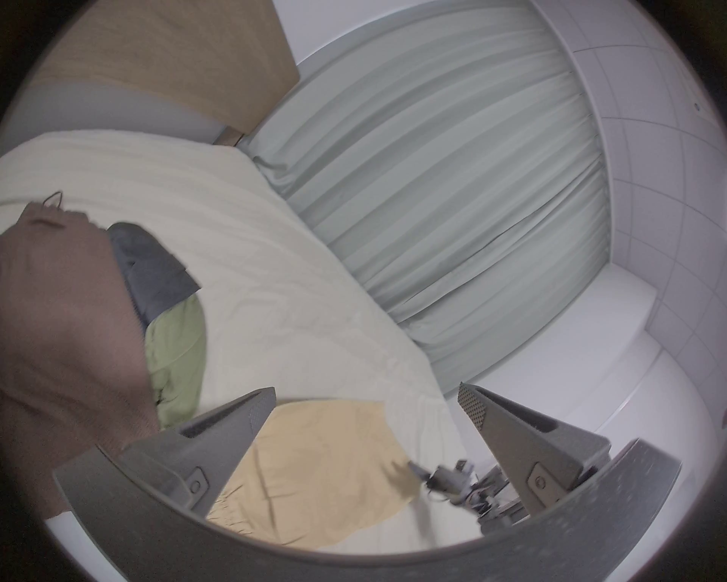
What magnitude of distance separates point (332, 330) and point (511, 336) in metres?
1.889

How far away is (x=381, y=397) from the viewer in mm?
542

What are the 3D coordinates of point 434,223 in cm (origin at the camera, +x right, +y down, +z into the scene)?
(41.9, -40.0, 108.3)

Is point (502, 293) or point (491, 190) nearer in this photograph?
point (491, 190)

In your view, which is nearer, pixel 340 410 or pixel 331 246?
pixel 340 410

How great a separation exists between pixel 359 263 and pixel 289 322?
2.679 ft

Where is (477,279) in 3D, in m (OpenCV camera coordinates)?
(0.823, -0.090, 1.290)

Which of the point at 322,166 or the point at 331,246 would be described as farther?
the point at 331,246

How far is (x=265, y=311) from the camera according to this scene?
1.211 feet

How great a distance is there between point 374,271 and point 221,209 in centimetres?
91.4

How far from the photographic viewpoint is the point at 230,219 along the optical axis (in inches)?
16.65

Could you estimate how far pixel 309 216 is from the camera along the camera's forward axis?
3.340 ft

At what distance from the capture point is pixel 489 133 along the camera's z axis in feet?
2.711

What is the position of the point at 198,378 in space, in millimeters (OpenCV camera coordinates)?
(-191, 101, 175)

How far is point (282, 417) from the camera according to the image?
0.232 m

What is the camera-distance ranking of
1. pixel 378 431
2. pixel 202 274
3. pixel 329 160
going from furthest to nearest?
pixel 329 160, pixel 378 431, pixel 202 274

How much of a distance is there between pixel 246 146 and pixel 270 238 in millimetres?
636

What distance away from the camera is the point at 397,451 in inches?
15.55

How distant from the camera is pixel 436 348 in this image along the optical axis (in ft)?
5.270

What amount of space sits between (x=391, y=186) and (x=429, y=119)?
1.428ft

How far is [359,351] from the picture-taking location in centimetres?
62.1

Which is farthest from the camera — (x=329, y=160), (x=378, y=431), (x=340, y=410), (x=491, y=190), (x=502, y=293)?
(x=502, y=293)

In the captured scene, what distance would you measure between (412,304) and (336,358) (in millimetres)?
950
